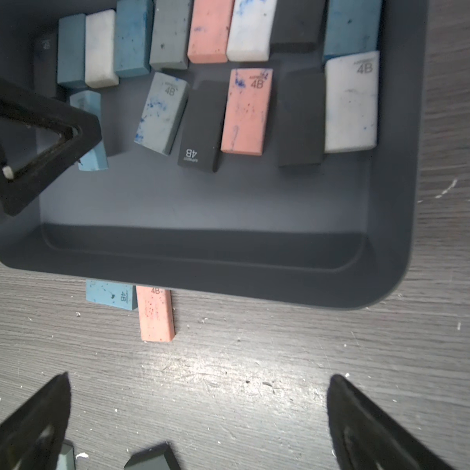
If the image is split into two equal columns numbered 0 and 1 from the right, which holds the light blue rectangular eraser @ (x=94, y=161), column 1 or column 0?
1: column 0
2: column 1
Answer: 2
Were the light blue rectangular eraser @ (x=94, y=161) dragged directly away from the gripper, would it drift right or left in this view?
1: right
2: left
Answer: 2
